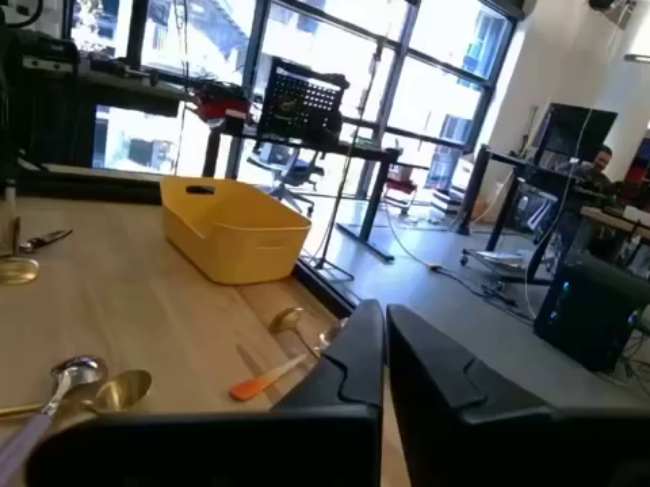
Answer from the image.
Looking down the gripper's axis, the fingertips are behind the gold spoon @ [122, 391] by 15.3 centimeters.
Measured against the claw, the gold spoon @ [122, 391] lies left.
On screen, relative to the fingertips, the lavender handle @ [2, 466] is lower.
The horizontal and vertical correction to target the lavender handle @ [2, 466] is 21.0 centimeters to the left and 14.9 centimeters down.
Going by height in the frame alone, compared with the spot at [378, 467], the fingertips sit higher.
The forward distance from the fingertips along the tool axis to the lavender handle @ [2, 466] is 9.0 centimeters.
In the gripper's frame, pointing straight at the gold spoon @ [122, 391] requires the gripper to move down.
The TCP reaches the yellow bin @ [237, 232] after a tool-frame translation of 14.0 centimeters to the left, 10.5 centimeters down and 37.0 centimeters forward.
